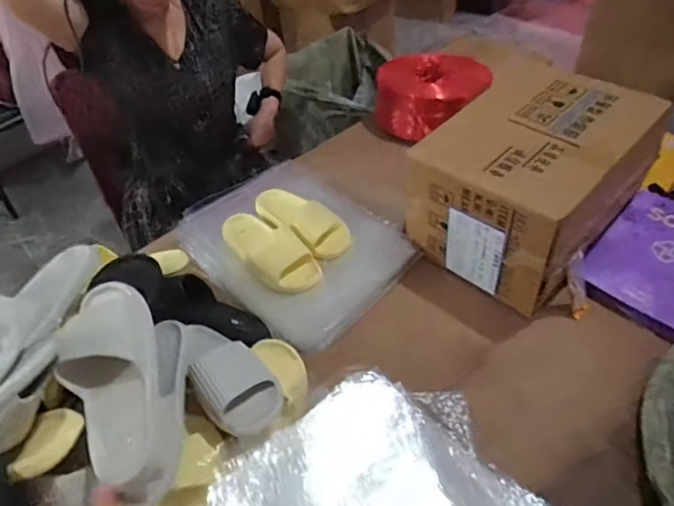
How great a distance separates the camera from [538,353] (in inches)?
32.01

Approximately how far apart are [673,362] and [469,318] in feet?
1.058

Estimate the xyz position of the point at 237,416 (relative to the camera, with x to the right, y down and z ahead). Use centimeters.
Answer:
(-13.3, 21.9, 69.1)

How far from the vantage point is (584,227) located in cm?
80.8

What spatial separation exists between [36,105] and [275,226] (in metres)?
1.406

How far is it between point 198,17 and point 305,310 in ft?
2.155

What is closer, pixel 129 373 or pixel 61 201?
pixel 129 373

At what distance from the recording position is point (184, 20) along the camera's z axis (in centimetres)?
106.5

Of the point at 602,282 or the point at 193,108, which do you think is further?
the point at 193,108

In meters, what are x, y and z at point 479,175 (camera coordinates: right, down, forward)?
(0.221, -0.120, 0.801)

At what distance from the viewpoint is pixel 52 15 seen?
0.875 metres

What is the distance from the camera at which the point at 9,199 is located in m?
1.954

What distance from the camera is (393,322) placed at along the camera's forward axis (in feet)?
3.166

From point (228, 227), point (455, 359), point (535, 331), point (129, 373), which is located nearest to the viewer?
point (129, 373)

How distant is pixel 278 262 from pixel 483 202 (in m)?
0.386

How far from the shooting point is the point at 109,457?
585 millimetres

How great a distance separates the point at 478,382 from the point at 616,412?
0.702ft

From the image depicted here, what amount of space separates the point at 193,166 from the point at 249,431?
0.682 meters

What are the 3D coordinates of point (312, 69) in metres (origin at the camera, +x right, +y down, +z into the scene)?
(-0.076, -0.561, 1.575)

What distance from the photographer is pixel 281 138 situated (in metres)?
1.445

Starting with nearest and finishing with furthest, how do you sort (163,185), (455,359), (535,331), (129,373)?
(129,373) < (535,331) < (455,359) < (163,185)

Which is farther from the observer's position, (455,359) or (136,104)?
(136,104)

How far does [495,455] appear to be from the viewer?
869 millimetres
